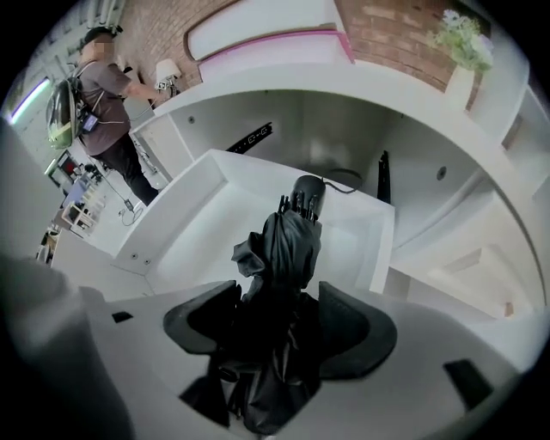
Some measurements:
<question>The open white drawer located at (x=186, y=211) is how far from the camera? Tell me briefly.</question>
<answer>Close to 23.1 cm.</answer>
